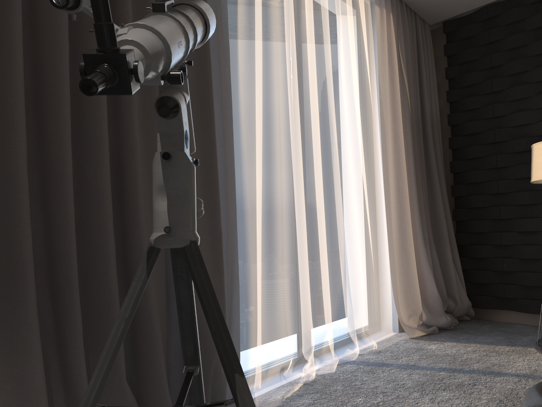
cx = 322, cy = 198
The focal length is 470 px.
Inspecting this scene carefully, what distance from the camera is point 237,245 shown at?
1921mm

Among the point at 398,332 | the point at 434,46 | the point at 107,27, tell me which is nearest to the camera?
the point at 107,27

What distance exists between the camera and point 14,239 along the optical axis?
122 centimetres

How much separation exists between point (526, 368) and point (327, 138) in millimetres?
1632

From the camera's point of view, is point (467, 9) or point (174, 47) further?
point (467, 9)

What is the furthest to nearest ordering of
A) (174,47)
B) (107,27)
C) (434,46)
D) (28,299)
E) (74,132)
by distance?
1. (434,46)
2. (74,132)
3. (28,299)
4. (174,47)
5. (107,27)

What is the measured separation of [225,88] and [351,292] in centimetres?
147

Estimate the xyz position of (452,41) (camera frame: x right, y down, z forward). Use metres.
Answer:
(1.10, -1.33, 3.93)

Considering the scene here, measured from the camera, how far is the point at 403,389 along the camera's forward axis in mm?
2192

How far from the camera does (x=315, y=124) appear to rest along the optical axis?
2.51 meters

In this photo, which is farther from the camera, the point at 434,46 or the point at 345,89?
the point at 434,46

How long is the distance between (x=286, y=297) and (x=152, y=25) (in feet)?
5.69

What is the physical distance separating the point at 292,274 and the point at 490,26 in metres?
2.68

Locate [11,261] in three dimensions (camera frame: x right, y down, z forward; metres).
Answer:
(-0.81, 0.16, 1.22)

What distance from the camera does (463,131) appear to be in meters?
3.82

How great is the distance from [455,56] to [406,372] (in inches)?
104

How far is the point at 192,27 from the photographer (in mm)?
1013

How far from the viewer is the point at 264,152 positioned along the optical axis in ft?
7.45

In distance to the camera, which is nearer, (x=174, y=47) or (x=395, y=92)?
(x=174, y=47)

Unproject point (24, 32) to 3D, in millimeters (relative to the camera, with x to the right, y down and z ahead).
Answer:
(-888, -495, 1388)

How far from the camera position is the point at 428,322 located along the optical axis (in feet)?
10.9

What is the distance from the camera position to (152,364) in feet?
4.73

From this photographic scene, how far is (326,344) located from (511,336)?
144 centimetres
